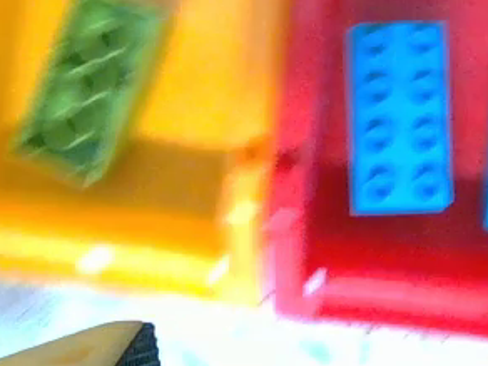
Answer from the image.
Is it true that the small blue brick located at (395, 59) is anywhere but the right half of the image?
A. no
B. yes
A

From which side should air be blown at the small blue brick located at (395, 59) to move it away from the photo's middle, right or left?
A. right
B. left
B

